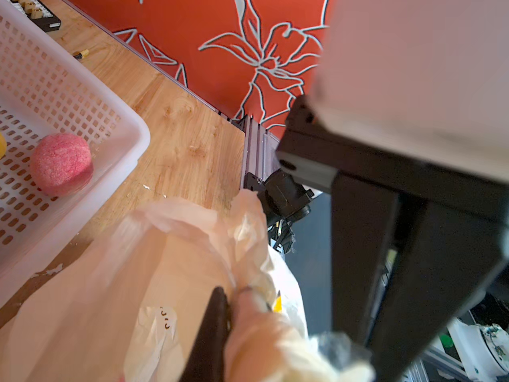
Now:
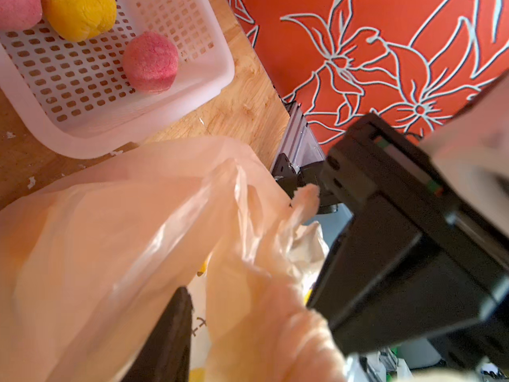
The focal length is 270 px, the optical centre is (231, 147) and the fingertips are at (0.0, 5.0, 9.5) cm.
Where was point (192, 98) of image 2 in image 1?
[109, 179]
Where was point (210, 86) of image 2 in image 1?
[127, 157]
